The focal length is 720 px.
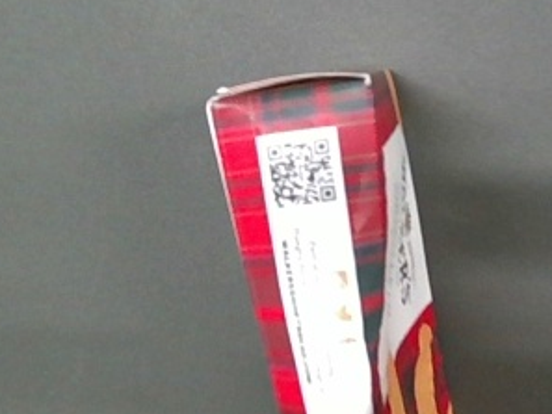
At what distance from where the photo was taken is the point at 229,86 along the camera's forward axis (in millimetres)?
278

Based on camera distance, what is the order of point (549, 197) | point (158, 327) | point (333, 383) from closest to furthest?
point (333, 383), point (549, 197), point (158, 327)

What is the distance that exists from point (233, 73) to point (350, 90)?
11.4 cm

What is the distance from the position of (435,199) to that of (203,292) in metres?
0.100

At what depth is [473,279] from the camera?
27.2cm

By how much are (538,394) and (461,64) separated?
5.30 inches

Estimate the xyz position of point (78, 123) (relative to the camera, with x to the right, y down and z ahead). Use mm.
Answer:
(-74, -32, 294)

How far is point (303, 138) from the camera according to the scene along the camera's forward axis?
0.560 ft

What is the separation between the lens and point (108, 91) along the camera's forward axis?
289 millimetres

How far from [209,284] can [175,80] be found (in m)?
0.080

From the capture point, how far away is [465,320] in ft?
0.904

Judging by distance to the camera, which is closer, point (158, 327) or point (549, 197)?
point (549, 197)

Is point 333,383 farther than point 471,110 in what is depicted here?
No

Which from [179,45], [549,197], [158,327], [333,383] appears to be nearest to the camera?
[333,383]

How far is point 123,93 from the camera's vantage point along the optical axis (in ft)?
0.944

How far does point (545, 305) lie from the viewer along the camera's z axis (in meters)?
0.267

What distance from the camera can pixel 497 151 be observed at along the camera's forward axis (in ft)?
0.854

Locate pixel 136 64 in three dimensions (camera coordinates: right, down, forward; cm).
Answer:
(-5.1, -5.4, 28.4)

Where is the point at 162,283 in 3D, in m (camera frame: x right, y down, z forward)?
(-0.044, 0.031, 0.300)

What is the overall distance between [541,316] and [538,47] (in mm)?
103

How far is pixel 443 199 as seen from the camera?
0.880ft

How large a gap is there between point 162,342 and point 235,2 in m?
0.138

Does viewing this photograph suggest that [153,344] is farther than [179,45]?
Yes
